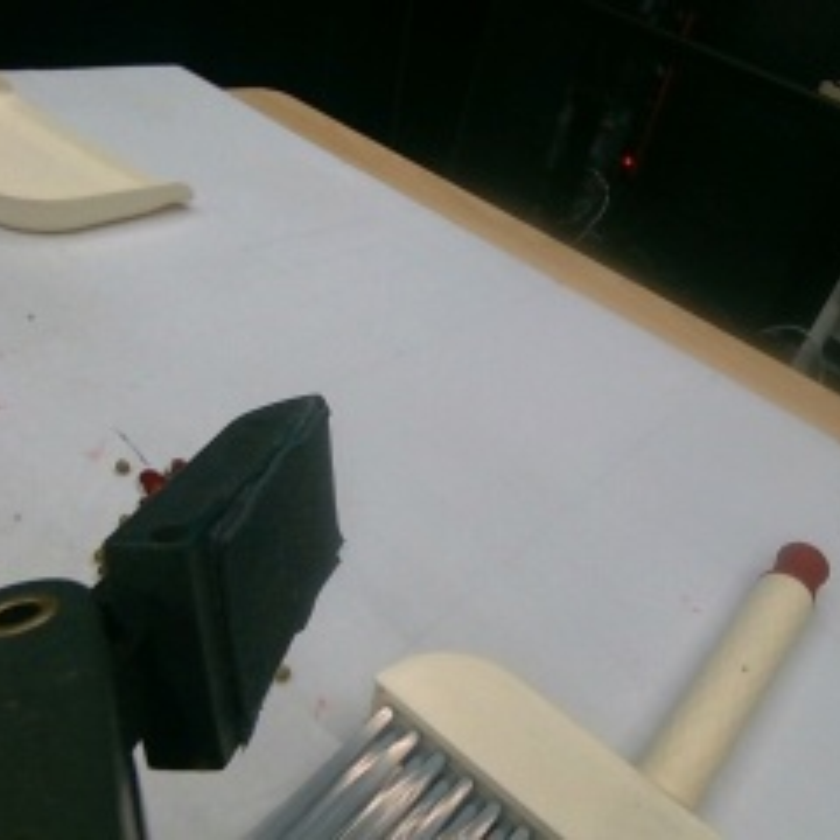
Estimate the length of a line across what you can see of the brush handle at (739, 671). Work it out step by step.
Real span ≈ 1.9 cm
Opposite edges: (713, 655), (764, 686)
Span in the image = sqrt((764 - 713)^2 + (686 - 655)^2) = 60 px
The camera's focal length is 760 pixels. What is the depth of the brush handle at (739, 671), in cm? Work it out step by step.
Distance from the camera = focal length * real span / span in the image = 760 * 1.9 / 60 = 24.1 cm
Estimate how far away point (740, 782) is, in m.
0.242
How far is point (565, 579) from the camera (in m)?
0.292
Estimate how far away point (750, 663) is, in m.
0.256
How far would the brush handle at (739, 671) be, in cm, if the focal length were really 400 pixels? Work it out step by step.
Distance from the camera = focal length * real span / span in the image = 400 * 1.9 / 60 = 12.7 cm
